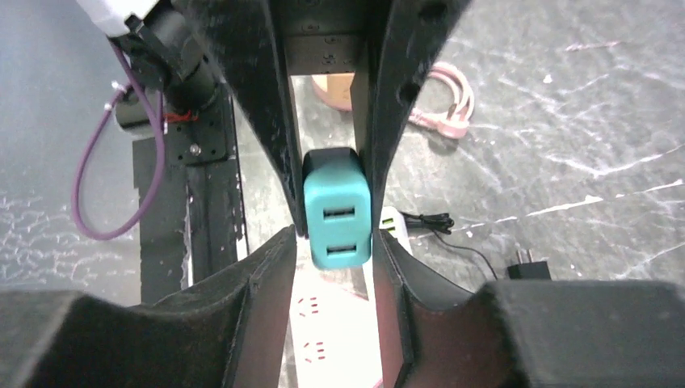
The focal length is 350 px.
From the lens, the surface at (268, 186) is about 427 millimetres away.
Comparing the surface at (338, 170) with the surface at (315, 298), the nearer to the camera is the surface at (338, 170).
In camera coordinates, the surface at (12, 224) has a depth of 401 millimetres.
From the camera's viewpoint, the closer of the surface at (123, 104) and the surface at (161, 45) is the surface at (161, 45).
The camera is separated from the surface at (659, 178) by 442 millimetres.
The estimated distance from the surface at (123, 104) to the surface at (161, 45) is 170 millimetres.
